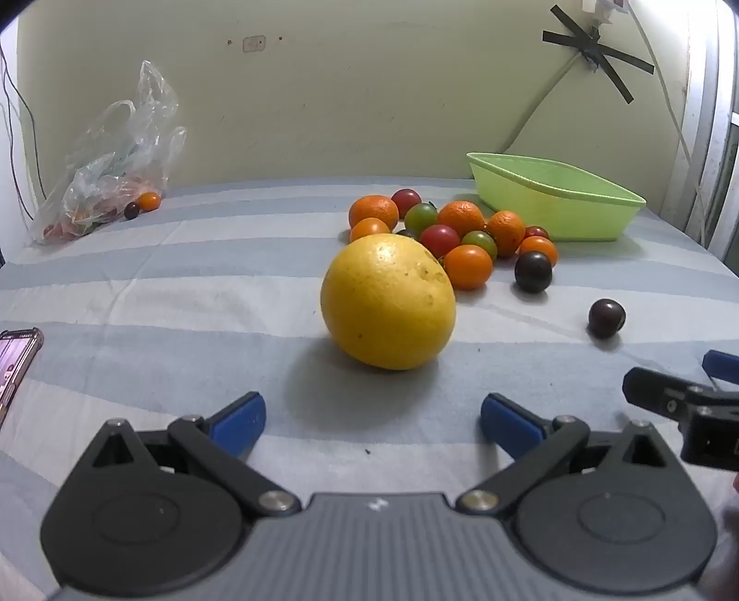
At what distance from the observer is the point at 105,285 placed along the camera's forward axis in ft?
0.865

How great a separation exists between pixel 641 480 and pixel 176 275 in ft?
1.083

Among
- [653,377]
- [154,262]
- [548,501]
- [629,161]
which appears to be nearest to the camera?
[548,501]

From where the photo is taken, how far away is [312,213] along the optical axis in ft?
1.190

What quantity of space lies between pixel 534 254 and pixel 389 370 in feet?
0.443

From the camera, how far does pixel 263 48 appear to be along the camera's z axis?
36.8 cm

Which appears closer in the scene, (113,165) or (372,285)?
(372,285)

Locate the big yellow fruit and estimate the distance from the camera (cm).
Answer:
(388, 302), 14.3 cm

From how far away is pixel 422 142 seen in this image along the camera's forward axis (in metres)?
0.465

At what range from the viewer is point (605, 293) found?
0.816 ft

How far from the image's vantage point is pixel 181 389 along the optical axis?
176mm

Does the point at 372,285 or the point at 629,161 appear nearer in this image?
the point at 372,285

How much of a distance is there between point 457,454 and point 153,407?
0.167 metres

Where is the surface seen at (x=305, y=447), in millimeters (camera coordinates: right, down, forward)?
(-34, 61, 153)

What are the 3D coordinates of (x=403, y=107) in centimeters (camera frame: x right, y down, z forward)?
(3.8, -30.1, 43.2)

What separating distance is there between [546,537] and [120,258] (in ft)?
1.376

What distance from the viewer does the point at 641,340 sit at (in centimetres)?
20.4

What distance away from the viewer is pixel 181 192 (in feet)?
1.558
